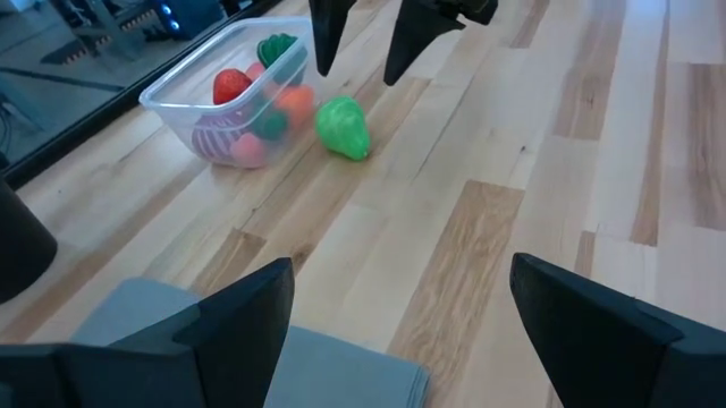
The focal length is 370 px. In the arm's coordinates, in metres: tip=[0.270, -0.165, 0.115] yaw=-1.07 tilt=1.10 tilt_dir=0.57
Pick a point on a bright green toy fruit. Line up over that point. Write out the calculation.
Bright green toy fruit: at (342, 128)
Where the gripper would land: (417, 395)
Gap right in the image ≈ -0.049 m
Gap up in the image ≈ 0.224 m
Image right, in the arm's axes = (cos(yaw), sin(yaw)) = (cos(-1.07), sin(-1.07)) = (0.480, -0.877)
Image up, in the arm's axes = (-sin(yaw), cos(yaw)) = (0.877, 0.480)
Move = gap right × image right + gap up × image up = -0.049 × (0.480, -0.877) + 0.224 × (0.877, 0.480) = (0.173, 0.150) m
New position = tip + move = (0.270, -0.165) + (0.173, 0.150) = (0.443, -0.015) m
Length of the move = √(0.173² + 0.150²) = 0.229 m
Lined up before the move (within 0.02 m)? 0.229 ≥ 0.02, so no
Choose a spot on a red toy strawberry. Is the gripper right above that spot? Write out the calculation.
Red toy strawberry: at (233, 81)
Where the gripper would land: (417, 395)
Gap right in the image ≈ -0.163 m
Gap up in the image ≈ 0.296 m
Image right, in the arm's axes = (cos(yaw), sin(yaw)) = (cos(-1.07), sin(-1.07)) = (0.480, -0.877)
Image up, in the arm's axes = (-sin(yaw), cos(yaw)) = (0.877, 0.480)
Move = gap right × image right + gap up × image up = -0.163 × (0.480, -0.877) + 0.296 × (0.877, 0.480) = (0.181, 0.285) m
New position = tip + move = (0.270, -0.165) + (0.181, 0.285) = (0.451, 0.120) m
Length of the move = √(0.181² + 0.285²) = 0.338 m
Lined up (within 0.02 m)? 0.338 ≥ 0.02, so no
